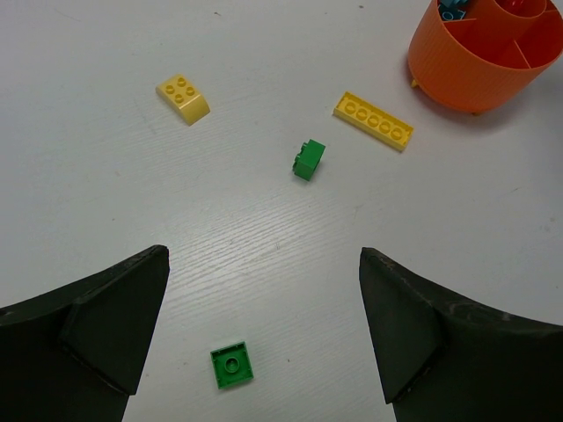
If I want to set a napkin beside the green brick near (305, 163) on the side away from the small yellow brick near (177, 91), which side of the green brick near (305, 163) is that in the image, right or left?
=> right
If the small yellow brick near (177, 91) were pushed straight away from the green brick near (305, 163), which way would it move from the camera's view, left or right?
=> left
Would the green square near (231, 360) have a smaller row number than the green brick near (305, 163) in an image array where row 0 is the top?
=> no
